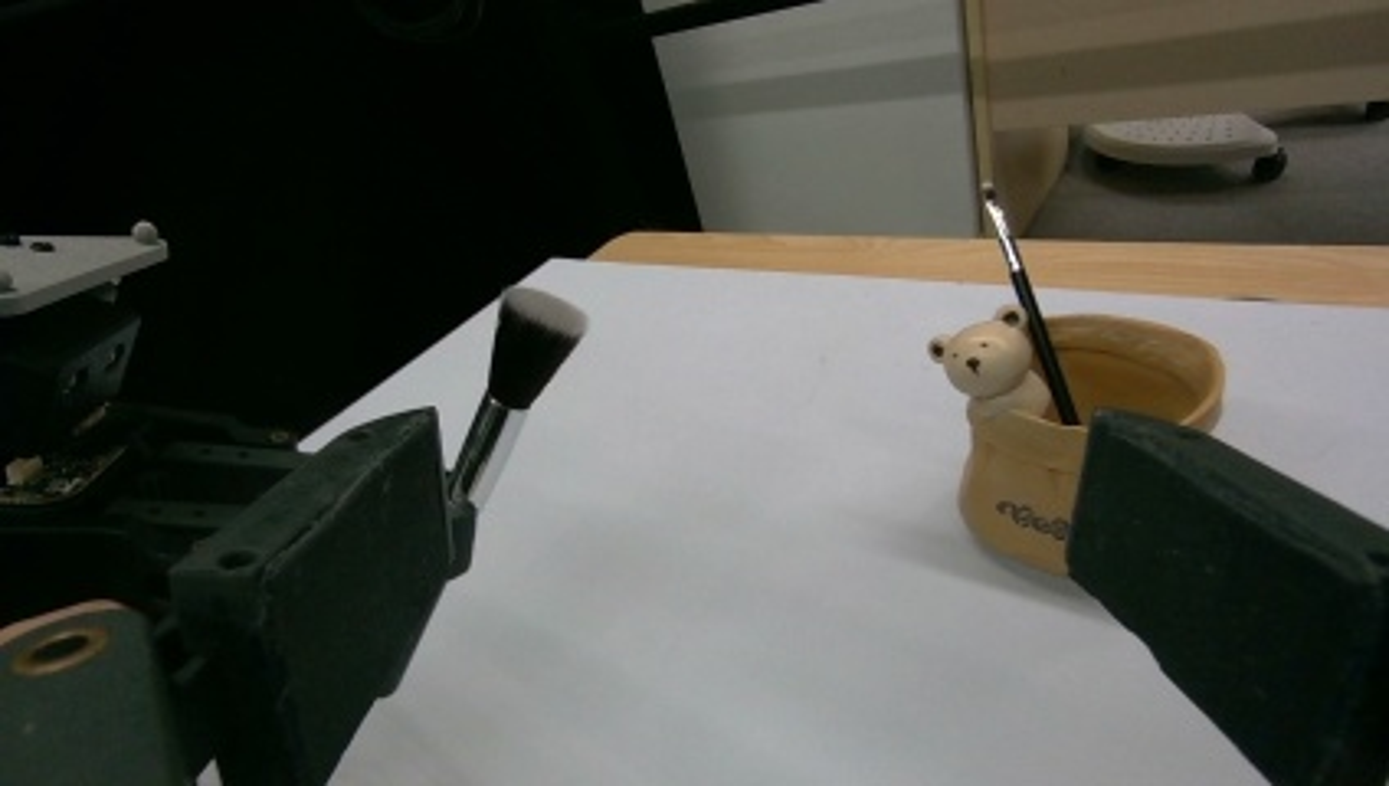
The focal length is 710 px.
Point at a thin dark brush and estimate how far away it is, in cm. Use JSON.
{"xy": [542, 325], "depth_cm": 18.9}
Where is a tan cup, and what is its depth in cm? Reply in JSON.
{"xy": [1141, 368], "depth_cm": 25.9}
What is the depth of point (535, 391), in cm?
19.8
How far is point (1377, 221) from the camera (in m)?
1.35
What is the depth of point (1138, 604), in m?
0.08
